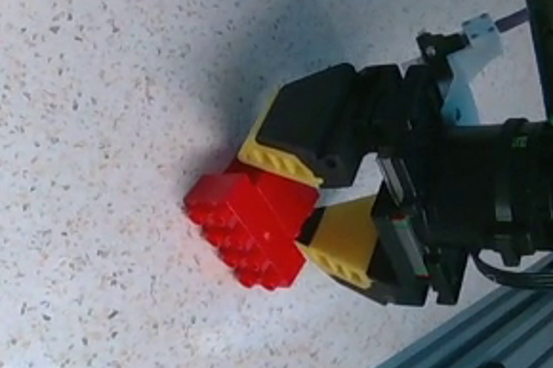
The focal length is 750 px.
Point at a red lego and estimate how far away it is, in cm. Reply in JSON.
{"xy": [252, 212], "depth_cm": 36.1}
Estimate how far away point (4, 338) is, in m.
0.302
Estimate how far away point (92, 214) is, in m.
0.334
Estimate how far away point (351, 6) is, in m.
0.474
